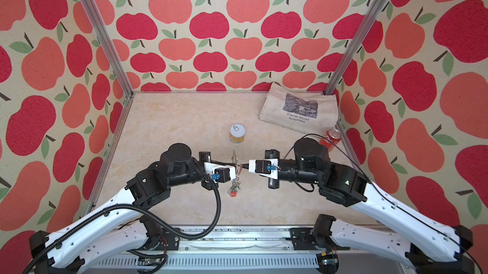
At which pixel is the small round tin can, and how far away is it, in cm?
(237, 132), 99.4 cm
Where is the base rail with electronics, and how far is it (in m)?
(179, 249), 0.749 m
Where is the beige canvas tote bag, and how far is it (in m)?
(312, 114), 1.021 m
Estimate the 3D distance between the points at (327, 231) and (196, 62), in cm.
91.4
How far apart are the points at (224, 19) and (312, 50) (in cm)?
48.0
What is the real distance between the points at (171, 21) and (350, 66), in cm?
93.1
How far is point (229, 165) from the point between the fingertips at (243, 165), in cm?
9.8
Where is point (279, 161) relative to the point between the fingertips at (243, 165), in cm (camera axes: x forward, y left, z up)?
-6.6, -8.7, 2.8
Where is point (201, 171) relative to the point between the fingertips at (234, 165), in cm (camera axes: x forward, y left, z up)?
-7.3, 9.4, 0.1
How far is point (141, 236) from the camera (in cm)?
61.4
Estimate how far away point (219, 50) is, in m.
1.080
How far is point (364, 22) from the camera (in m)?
0.926
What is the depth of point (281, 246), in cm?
73.5
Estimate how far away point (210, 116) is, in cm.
113.0
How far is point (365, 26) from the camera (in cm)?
93.3
